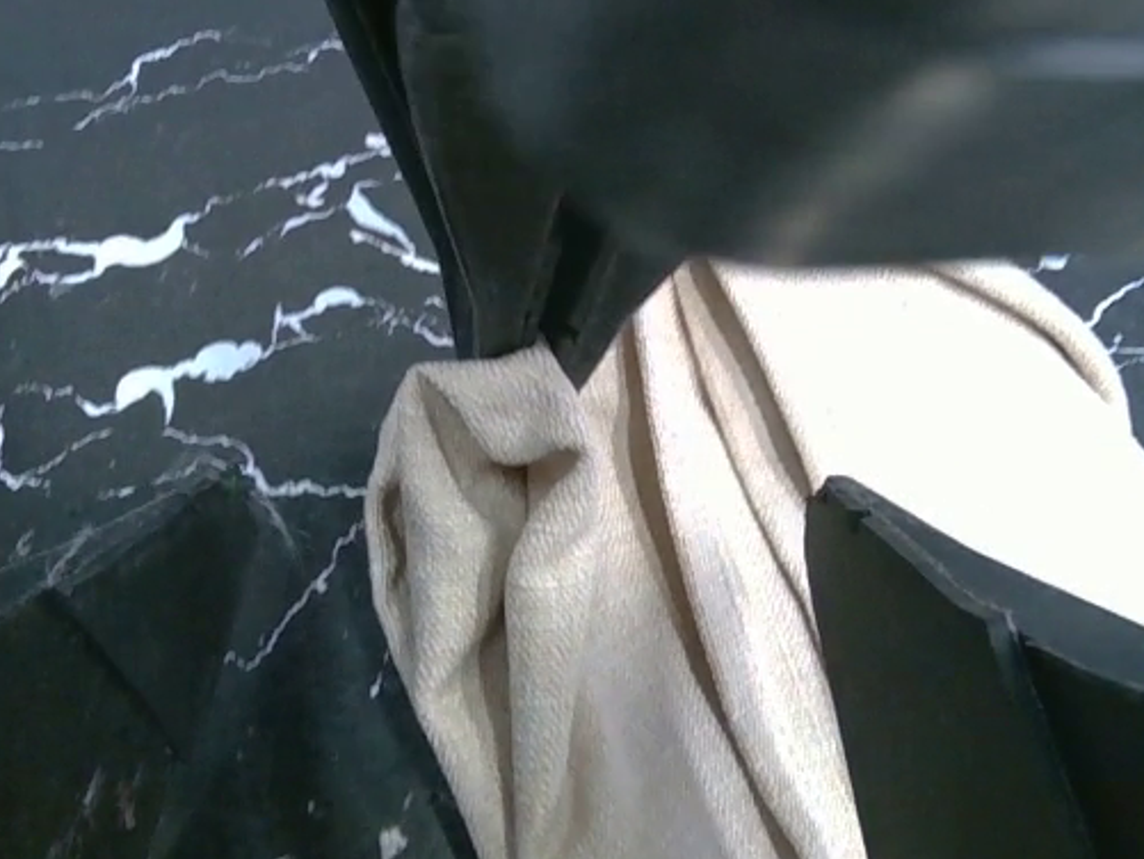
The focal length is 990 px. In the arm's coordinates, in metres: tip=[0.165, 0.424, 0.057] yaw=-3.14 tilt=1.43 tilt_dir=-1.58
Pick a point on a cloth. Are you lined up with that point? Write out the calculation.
Cloth: pixel (587, 515)
Where the gripper would land if lowered straight down: (519, 496)
Gap right in the picture: about 0.010 m
Gap up in the picture: about -0.003 m
Picture right, in the arm's axes = (cos(yaw), sin(yaw)) = (cos(-3.14), sin(-3.14)) = (-1.000, -0.002)
Picture up, in the arm's axes = (-sin(yaw), cos(yaw)) = (0.002, -1.000)
Move = gap right * picture right + gap up * picture up = 0.010 * (-1.000, -0.002) + (-0.003) * (0.002, -1.000) = (-0.010, 0.003) m
Target = tip + move = (0.165, 0.424) + (-0.010, 0.003) = (0.155, 0.427) m
Length of the move = sqrt((-0.010)^2 + 0.003^2) = 0.010 m
Lined up (within 0.02 m)? 0.010 < 0.02, so yes
